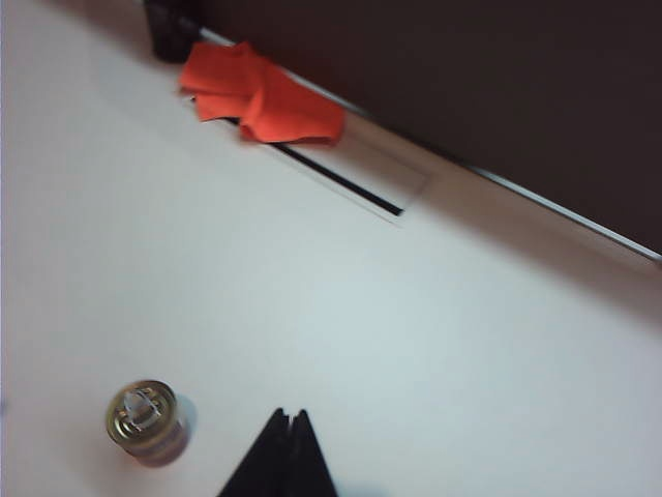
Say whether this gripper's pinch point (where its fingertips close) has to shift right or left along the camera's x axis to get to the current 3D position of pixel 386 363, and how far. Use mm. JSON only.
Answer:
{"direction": "right", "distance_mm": 61}

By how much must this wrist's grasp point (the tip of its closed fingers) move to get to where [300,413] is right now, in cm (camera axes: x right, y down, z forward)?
(-2.5, 11.6, 33.8)

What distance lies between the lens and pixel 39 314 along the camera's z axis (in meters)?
0.501

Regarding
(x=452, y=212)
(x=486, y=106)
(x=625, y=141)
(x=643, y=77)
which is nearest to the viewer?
(x=643, y=77)

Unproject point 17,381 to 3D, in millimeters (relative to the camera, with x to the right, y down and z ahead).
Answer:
(-310, 130, 457)

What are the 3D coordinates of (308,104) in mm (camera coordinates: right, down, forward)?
(-42, -215, 710)

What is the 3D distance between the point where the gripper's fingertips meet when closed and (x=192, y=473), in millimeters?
383

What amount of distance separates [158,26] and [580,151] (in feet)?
2.109

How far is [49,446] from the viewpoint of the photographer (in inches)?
16.73

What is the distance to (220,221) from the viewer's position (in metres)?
0.592

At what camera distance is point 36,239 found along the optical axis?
556mm

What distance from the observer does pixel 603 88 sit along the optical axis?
482 mm

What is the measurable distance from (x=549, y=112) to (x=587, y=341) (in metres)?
0.260

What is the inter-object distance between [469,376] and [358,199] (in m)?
0.265

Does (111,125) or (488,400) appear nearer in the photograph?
(488,400)

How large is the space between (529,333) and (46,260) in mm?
553

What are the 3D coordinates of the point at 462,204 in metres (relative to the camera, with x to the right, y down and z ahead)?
(0.171, -0.058, 0.640)

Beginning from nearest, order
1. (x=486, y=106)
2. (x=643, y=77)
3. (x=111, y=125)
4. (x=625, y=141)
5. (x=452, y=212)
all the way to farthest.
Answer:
(x=643, y=77) < (x=625, y=141) < (x=486, y=106) < (x=452, y=212) < (x=111, y=125)

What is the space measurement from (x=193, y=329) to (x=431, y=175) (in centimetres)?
38.2

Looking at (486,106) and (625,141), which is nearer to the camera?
(625,141)

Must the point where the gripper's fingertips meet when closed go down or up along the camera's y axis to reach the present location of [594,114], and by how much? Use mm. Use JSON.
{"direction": "up", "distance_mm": 179}

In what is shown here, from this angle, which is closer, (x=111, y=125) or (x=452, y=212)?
(x=452, y=212)

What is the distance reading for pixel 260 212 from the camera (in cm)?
60.5

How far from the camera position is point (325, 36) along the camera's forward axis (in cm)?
65.0

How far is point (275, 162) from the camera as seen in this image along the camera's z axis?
0.661 metres

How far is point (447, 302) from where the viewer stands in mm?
545

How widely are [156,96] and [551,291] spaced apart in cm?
62.5
